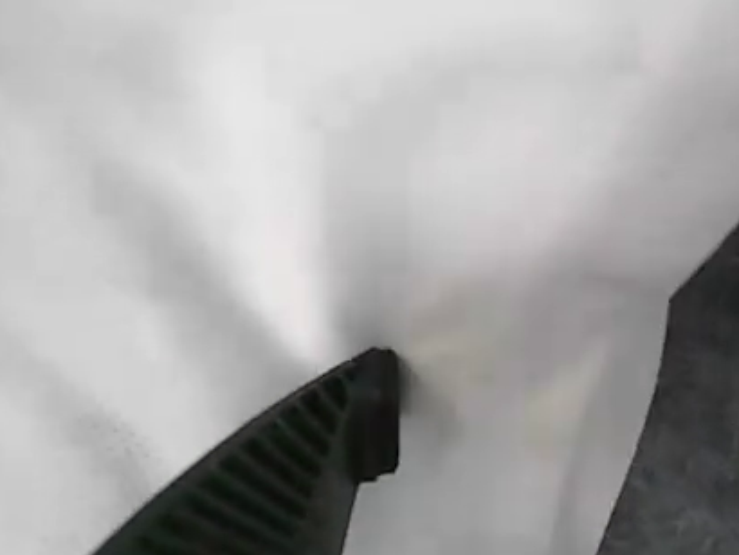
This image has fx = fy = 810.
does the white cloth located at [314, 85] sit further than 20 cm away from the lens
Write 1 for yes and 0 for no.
0
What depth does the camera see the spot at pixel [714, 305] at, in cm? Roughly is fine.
13 cm.
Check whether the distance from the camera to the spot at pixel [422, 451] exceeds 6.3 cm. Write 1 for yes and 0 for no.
1
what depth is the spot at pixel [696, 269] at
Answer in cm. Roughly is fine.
13 cm.
